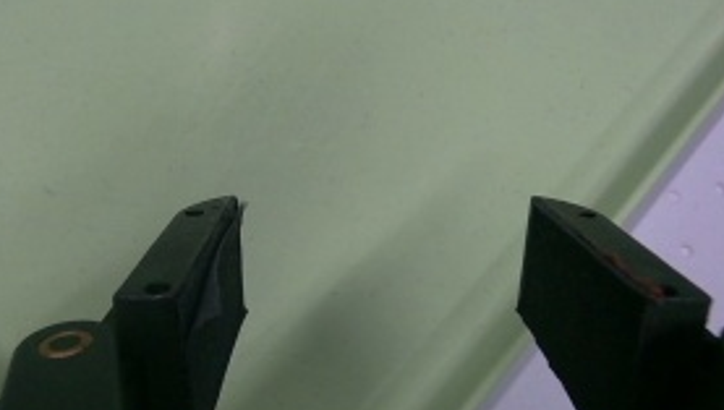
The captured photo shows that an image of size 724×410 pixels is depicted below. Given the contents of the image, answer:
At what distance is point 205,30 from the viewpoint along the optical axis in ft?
0.50

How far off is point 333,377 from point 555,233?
6.6cm

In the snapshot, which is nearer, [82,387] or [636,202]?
[82,387]

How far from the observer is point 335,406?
13.1cm

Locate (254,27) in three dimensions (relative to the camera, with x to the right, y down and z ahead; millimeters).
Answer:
(-29, -48, 154)

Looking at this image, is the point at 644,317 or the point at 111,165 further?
the point at 111,165

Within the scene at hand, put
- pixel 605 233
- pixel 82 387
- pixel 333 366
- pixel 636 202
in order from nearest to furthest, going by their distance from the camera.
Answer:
pixel 82 387, pixel 605 233, pixel 333 366, pixel 636 202

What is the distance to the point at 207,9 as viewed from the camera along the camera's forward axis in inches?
6.02

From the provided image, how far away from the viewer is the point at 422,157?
15.2cm

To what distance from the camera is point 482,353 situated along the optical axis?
13.9cm

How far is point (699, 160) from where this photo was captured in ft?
0.55

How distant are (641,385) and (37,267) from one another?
12.4 cm

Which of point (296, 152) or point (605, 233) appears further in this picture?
point (296, 152)

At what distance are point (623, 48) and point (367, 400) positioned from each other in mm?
126

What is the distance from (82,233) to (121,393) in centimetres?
8.4

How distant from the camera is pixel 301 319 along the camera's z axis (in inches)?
5.33

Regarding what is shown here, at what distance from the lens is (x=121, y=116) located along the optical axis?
0.14 meters

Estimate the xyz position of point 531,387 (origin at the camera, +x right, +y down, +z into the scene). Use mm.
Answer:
(41, 45, 141)

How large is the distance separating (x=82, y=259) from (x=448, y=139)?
0.320ft

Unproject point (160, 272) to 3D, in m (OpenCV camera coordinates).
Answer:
(-0.027, 0.009, 0.075)

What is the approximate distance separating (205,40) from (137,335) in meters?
0.10

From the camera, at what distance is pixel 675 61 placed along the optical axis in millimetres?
174

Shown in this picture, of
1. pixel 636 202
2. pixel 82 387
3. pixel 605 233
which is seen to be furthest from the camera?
pixel 636 202
